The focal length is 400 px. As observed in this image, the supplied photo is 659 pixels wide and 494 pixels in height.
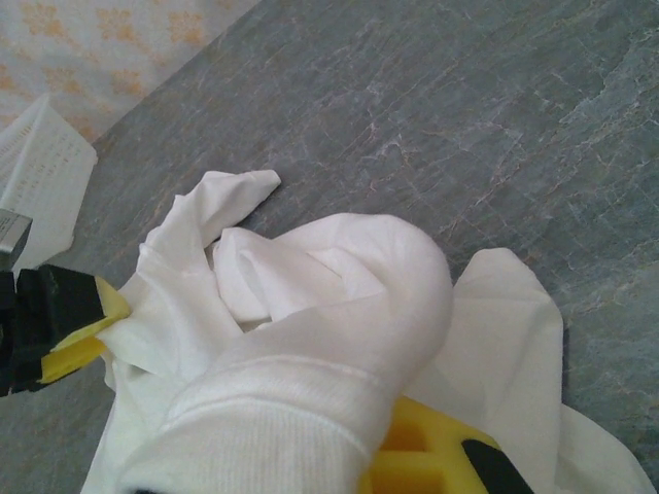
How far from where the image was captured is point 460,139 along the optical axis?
0.273 metres

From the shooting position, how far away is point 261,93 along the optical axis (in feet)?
1.479

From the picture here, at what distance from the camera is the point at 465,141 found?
0.887 feet

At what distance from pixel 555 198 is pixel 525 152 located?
0.121 feet

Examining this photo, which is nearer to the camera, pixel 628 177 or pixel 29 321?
pixel 628 177

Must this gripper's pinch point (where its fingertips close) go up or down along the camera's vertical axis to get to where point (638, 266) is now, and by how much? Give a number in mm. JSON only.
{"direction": "up", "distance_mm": 25}

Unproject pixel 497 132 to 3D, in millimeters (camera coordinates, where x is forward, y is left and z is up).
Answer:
(259, -106, 72)

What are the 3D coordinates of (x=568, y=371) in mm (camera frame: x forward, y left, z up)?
(188, -111, -60)

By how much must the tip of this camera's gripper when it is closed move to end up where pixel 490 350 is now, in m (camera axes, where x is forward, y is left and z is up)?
(0.092, -0.072, -0.014)

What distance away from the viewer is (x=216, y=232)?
0.347m

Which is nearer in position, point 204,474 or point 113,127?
point 204,474

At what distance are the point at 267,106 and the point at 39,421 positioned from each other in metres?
0.433

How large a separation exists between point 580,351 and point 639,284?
0.041 metres

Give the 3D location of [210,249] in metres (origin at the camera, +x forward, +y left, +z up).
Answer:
(0.341, 0.104, -0.005)

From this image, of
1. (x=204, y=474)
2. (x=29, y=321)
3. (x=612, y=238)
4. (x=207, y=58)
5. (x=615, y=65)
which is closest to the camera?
(x=204, y=474)

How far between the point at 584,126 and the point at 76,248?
2.057 ft

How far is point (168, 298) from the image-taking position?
0.289 metres

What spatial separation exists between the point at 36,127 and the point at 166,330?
467 mm

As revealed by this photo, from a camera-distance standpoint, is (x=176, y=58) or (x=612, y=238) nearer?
(x=612, y=238)

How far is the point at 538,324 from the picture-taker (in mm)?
183

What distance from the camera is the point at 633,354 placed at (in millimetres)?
176

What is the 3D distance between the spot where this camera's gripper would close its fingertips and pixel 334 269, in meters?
0.134

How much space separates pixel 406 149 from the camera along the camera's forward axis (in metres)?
0.298

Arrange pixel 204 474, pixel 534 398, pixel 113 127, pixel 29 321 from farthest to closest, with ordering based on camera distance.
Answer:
pixel 113 127, pixel 29 321, pixel 534 398, pixel 204 474

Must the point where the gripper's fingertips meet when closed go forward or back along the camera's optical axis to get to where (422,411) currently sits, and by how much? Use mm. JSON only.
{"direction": "back", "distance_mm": 21}

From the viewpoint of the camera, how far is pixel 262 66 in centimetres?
47.4

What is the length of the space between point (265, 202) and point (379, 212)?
12.5 cm
